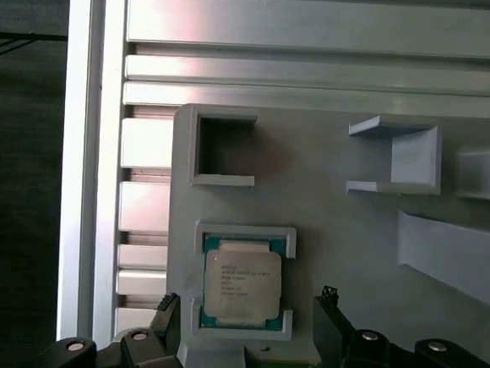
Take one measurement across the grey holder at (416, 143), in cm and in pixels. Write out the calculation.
Real span ≈ 3.8 cm
Opposite edges: (393, 193), (396, 118)
Span in the image = sqrt((396 - 393)^2 + (193 - 118)^2) = 75 px
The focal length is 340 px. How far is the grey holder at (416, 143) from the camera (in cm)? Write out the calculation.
Depth = focal length * real span / span in the image = 340 * 3.8 / 75 = 17.2 cm
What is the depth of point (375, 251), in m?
0.205
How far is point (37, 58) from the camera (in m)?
1.046
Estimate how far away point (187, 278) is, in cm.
20.3
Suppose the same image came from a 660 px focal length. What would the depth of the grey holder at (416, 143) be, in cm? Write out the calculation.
Depth = focal length * real span / span in the image = 660 * 3.8 / 75 = 33.4 cm
